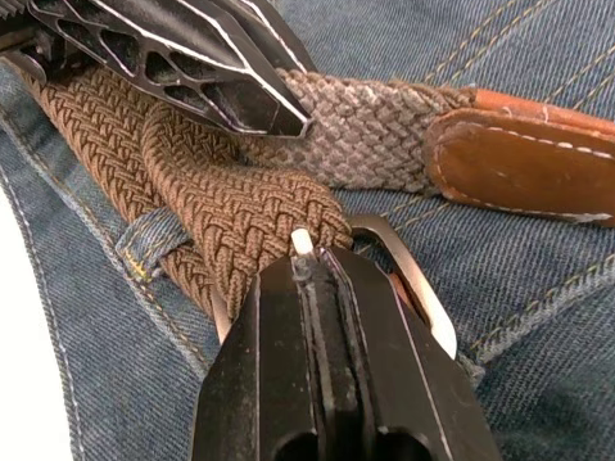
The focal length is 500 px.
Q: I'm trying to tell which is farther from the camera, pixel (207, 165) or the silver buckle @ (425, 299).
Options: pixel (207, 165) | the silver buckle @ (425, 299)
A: pixel (207, 165)
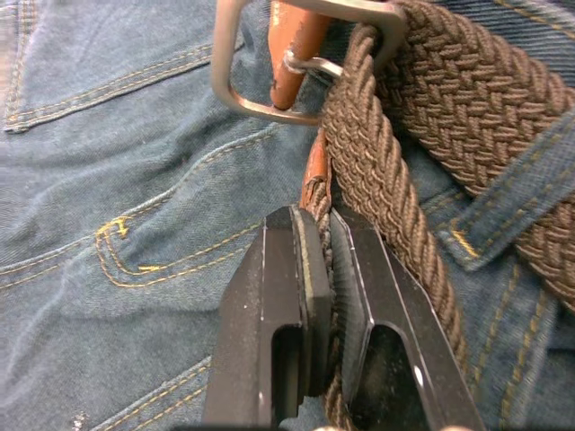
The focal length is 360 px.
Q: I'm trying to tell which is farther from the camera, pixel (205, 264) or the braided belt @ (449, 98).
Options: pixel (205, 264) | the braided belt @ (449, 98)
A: pixel (205, 264)
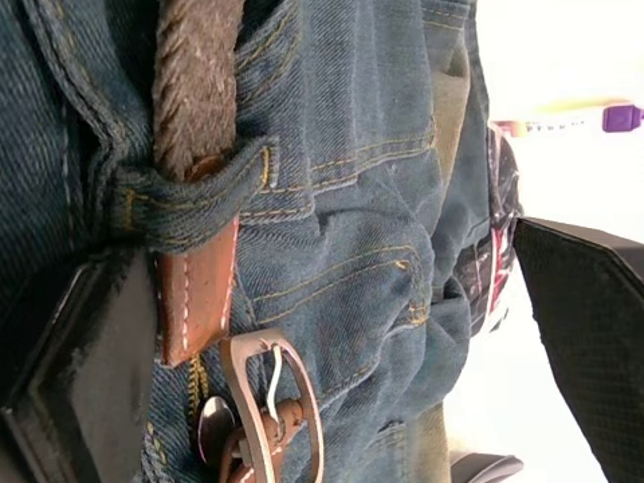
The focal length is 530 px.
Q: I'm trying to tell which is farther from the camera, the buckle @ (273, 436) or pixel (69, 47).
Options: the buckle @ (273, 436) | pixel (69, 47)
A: the buckle @ (273, 436)
